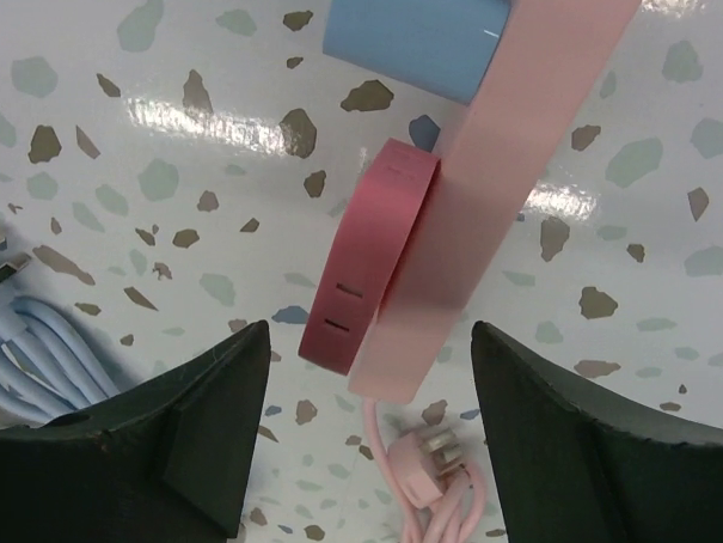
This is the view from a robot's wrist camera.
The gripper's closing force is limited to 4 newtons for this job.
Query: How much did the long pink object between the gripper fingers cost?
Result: The photo doesn't show what it cost, so I can't tell.
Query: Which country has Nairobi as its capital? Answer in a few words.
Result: Kenya, in East Africa
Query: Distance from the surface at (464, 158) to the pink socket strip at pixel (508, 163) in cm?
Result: about 1.3 cm
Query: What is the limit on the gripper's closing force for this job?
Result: The closing force is limited to 4 newtons.
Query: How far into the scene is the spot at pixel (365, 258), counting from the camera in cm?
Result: about 12.3 cm
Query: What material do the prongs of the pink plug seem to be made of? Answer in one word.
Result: Metal
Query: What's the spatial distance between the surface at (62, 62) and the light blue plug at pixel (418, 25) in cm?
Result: about 14.5 cm
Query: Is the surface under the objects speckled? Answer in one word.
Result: Yes
